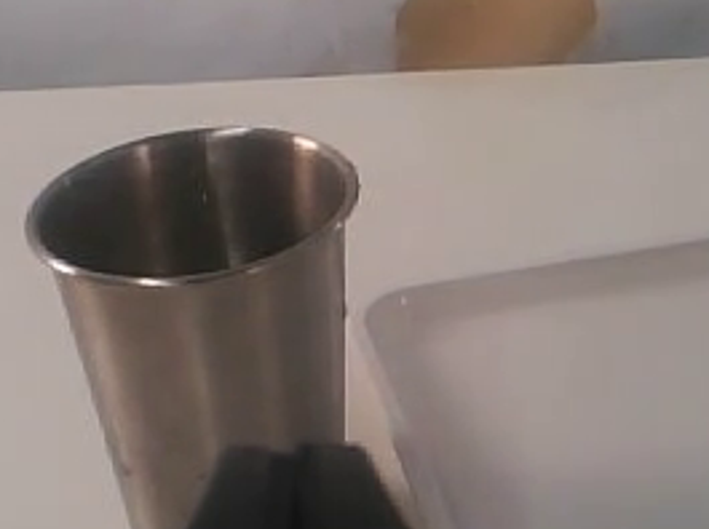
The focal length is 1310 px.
1. Give me the depth of the spot at (92, 498). Tell me briefly.
The camera is 16.2 in from the spot at (92, 498).
2. Depth-wise, the spot at (295, 255) or the spot at (485, 316): which comes first? Tell me briefly.
The spot at (295, 255) is the nearer one.
3. How much farther off is the spot at (656, 524) than the spot at (201, 423)? Tell me briefly.
About 2.8 in further away.
4. What's the straight distance from the spot at (201, 423) over to the spot at (46, 460)? Tell me briefly.
approx 4.8 in
5. what depth is the spot at (46, 460) at
Tell me briefly.
Roughly 16.8 in from the viewpoint.
6. Estimate the true distance between the spot at (17, 9) and the spot at (92, 498). Tell me briefly.
Best guess: 15.1 in.
